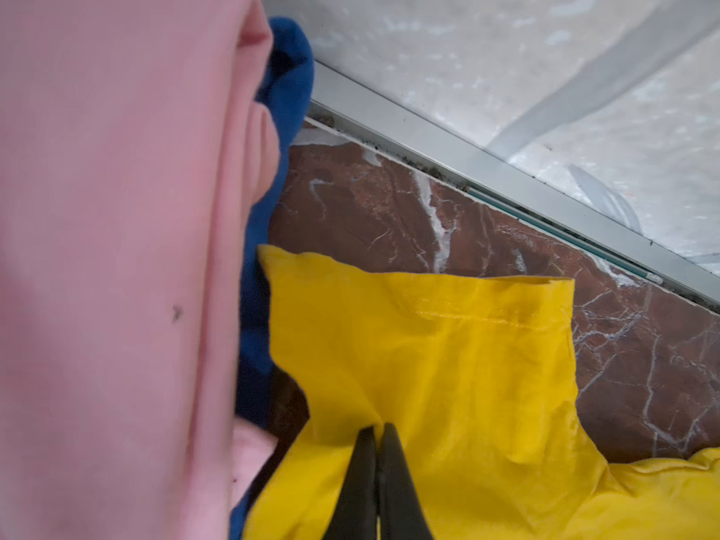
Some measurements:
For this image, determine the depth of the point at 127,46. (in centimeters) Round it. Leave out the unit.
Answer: 7
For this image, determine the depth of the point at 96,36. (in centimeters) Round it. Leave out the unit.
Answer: 7
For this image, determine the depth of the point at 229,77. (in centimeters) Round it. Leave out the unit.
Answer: 8
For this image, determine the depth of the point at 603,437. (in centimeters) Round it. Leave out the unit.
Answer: 18
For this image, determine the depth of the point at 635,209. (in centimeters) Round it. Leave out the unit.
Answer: 20
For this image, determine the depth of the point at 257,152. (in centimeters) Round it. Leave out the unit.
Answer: 9
